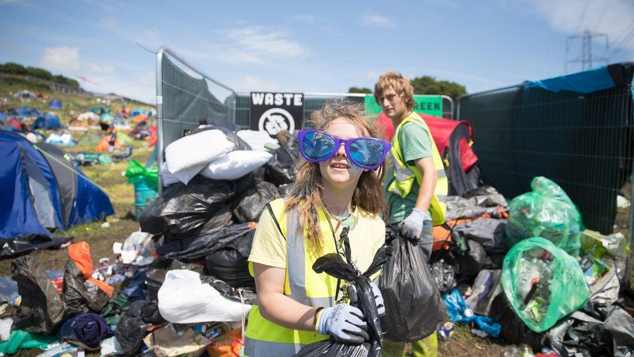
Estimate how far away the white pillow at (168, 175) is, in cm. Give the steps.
Edge pixels: (163, 162), (177, 182)
Physical size ≈ 21.3 cm
Size in pixels = √((177 - 163)² + (182 - 162)²) = 24 px
Focal length ≈ 370 px
Depth = focal length · physical size / size in pixels = 370 · 21.3 / 24 = 328.4 cm
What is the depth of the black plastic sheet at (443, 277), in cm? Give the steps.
Edge pixels: (438, 260), (450, 291)
Physical size ≈ 32.1 cm
Size in pixels = √((450 - 438)² + (291 - 260)²) = 33 px
Depth = focal length · physical size / size in pixels = 370 · 32.1 / 33 = 359.9 cm
